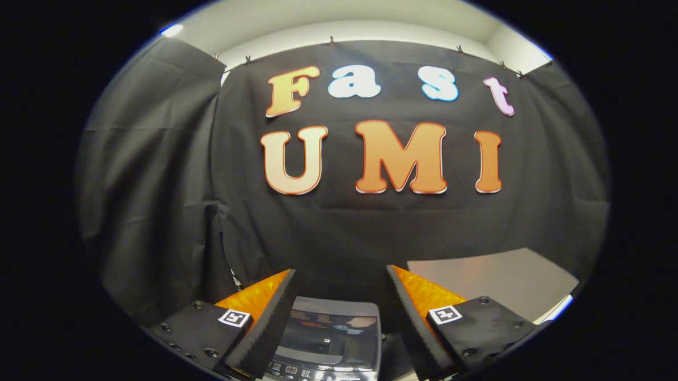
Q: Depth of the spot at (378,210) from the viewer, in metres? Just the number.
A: 0.721
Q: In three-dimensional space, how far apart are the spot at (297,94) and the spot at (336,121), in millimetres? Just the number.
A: 284
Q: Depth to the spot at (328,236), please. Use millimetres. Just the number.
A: 772
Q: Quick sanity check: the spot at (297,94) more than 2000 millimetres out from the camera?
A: no
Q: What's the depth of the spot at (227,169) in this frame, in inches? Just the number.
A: 31.7
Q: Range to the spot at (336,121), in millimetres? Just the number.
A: 733
